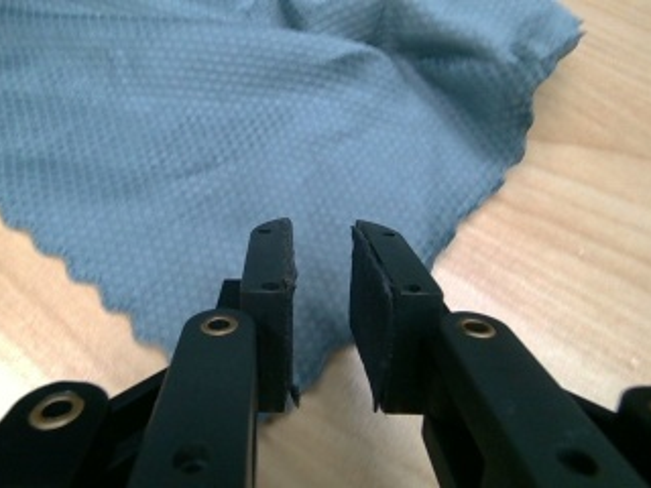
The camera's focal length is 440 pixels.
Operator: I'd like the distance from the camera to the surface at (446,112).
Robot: 161 mm.
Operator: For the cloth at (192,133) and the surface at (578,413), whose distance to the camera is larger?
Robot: The cloth at (192,133).
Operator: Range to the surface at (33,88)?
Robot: 141 mm.
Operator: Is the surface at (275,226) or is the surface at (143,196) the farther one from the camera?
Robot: The surface at (143,196).
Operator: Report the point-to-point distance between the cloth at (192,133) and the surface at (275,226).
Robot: 65 mm.
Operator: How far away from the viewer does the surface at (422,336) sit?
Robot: 76 mm.
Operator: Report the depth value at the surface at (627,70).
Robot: 184 mm.
